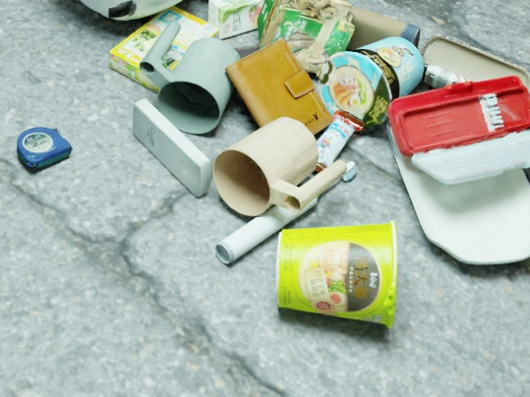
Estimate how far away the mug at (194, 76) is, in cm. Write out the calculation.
Edges: (219, 39), (181, 131)
Physical span across the view ≈ 12.6 cm
Span in the image = sqrt((219 - 181)^2 + (131 - 39)^2) = 100 px
Focal length ≈ 900 px
Distance = focal length * physical span / span in the image = 900 * 12.6 / 100 = 113.4 cm
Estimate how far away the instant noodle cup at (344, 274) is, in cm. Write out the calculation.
Edges: (277, 274), (397, 274)
Physical span across the view ≈ 12.6 cm
Span in the image = 397 - 277 = 120 px
Distance = focal length * physical span / span in the image = 900 * 12.6 / 120 = 94.5 cm
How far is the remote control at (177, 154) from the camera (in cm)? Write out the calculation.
Edges: (133, 110), (209, 185)
Physical span across the view ≈ 12.8 cm
Span in the image = sqrt((209 - 133)^2 + (185 - 110)^2) = 107 px
Distance = focal length * physical span / span in the image = 900 * 12.8 / 107 = 107.7 cm
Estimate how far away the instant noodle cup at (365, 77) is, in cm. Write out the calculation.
Edges: (404, 38), (332, 113)
Physical span across the view ≈ 13.8 cm
Span in the image = sqrt((404 - 332)^2 + (113 - 38)^2) = 104 px
Distance = focal length * physical span / span in the image = 900 * 13.8 / 104 = 119.4 cm
